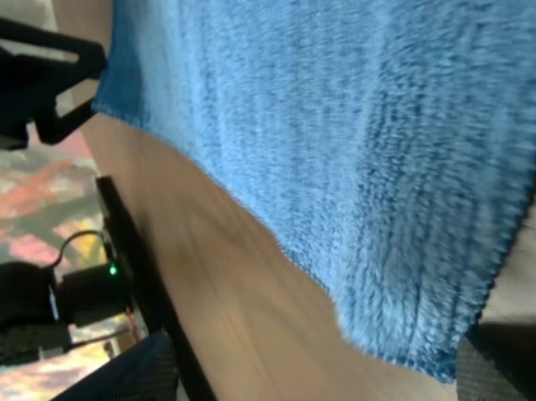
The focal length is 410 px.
Input: would 50 millimetres of forward travel leave the gripper short of the blue cloth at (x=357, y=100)
True or false?
Output: false
Input: Tell me how to nudge the arm so it's aiming right at the blue cloth. (in mm)
Output: right by 11 millimetres, up by 54 millimetres
